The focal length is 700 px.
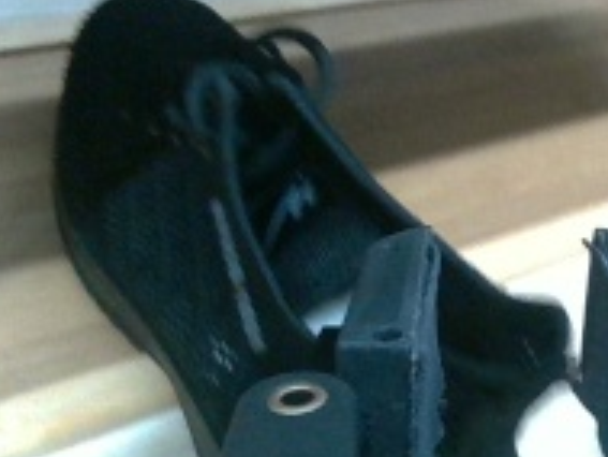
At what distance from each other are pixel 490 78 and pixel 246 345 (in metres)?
0.255

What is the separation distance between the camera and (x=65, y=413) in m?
0.247

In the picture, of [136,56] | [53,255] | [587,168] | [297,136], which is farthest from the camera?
[587,168]

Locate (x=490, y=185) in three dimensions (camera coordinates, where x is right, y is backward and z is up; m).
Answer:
(0.092, -0.336, 0.022)

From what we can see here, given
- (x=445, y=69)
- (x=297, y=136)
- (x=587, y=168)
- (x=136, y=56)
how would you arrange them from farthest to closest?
(x=445, y=69) > (x=587, y=168) > (x=136, y=56) > (x=297, y=136)

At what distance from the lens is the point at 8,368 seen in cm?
26.2

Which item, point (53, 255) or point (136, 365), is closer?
point (136, 365)

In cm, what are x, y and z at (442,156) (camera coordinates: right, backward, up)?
(7.0, -34.8, 3.7)

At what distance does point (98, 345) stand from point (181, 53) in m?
0.108

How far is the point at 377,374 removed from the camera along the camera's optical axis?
76 millimetres

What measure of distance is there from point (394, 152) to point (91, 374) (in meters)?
0.173

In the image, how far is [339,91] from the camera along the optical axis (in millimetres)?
377

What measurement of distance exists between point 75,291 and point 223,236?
4.17 inches

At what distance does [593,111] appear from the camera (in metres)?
0.382

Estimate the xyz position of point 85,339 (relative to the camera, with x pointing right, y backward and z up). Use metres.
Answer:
(-0.077, -0.270, -0.040)

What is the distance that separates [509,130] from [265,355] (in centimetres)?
22.3

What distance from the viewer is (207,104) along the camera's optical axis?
0.196m

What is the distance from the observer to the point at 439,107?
1.226 ft

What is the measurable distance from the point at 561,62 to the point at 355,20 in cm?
12.6

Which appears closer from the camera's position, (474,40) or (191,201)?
(191,201)

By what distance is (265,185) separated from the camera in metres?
0.203

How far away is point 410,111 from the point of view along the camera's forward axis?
14.59 inches

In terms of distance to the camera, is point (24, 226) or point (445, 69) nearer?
point (24, 226)
